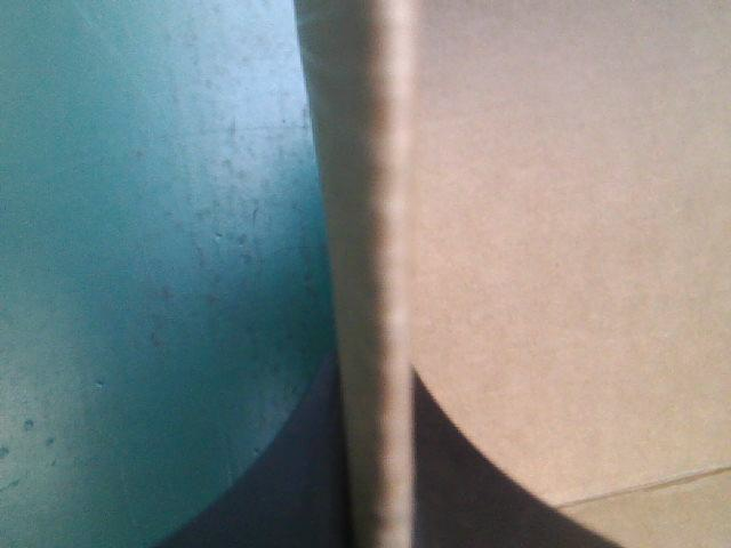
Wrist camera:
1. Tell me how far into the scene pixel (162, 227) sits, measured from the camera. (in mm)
243mm
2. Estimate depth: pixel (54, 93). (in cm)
23.7cm
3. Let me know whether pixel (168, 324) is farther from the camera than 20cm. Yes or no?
Yes
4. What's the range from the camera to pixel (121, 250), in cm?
24.0cm
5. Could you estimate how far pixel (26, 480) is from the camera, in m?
0.230m
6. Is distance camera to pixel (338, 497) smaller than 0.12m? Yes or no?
Yes
